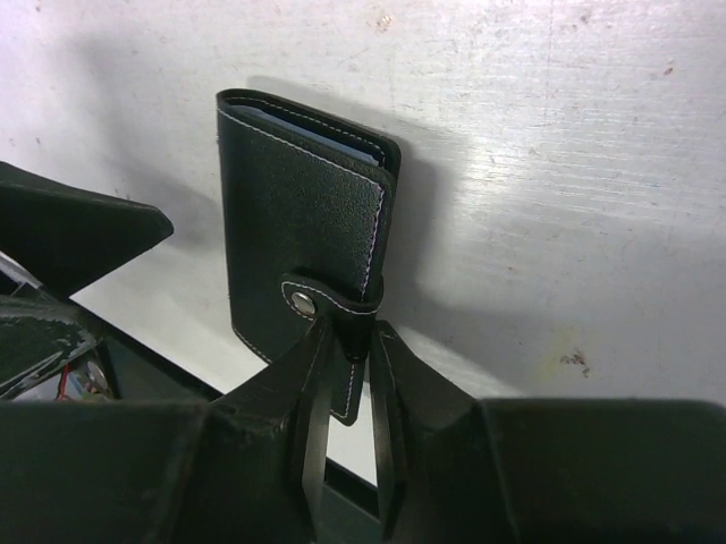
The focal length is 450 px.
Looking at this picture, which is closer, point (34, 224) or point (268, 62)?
point (268, 62)

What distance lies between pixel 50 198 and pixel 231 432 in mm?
183

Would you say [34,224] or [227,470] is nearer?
[227,470]

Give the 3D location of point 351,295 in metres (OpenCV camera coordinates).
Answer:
(-0.003, 0.008, 0.136)

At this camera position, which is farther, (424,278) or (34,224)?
(34,224)

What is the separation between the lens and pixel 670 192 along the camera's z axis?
9.4cm

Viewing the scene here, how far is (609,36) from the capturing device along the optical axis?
0.09 meters

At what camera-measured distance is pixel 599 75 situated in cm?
9.3

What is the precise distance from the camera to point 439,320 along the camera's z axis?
0.15 meters

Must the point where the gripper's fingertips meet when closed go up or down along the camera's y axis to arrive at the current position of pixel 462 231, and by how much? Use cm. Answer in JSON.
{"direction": "up", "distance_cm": 3.0}

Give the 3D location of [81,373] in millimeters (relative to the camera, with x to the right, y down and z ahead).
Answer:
(-269, 99, 425)

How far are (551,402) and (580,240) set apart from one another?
0.09 meters

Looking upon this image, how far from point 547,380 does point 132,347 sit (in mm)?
320

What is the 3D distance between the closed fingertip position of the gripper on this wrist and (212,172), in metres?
0.10

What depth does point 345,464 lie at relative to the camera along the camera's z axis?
0.716ft

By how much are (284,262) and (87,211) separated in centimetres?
9.2

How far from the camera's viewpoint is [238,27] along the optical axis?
149 mm

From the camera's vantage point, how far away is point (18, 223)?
184mm

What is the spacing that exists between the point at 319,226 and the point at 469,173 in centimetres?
4.5

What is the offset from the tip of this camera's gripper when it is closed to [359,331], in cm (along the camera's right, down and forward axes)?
(0.2, 0.0, -1.1)

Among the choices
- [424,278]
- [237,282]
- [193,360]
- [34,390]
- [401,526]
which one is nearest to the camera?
[401,526]

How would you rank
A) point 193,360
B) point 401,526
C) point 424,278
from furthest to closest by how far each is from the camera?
point 193,360 → point 424,278 → point 401,526

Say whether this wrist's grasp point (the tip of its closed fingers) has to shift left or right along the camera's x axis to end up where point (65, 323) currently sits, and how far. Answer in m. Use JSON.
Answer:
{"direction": "left", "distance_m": 0.084}

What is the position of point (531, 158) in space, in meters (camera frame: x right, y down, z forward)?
(0.042, -0.027, 0.108)

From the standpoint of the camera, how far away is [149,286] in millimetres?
279

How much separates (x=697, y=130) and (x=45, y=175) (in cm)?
36.7

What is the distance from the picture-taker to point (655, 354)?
0.11m
